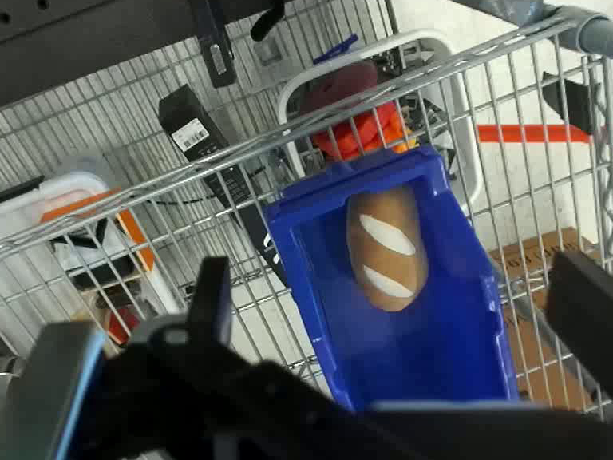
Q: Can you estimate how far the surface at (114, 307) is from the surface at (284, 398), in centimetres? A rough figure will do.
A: roughly 94 cm
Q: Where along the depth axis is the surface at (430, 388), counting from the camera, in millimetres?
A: roughly 586 mm
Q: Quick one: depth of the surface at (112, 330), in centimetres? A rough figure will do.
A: roughly 99 cm
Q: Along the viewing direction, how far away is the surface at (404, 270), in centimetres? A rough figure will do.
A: roughly 48 cm
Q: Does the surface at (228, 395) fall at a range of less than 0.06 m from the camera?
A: no
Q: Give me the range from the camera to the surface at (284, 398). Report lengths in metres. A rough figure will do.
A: roughly 0.09 m
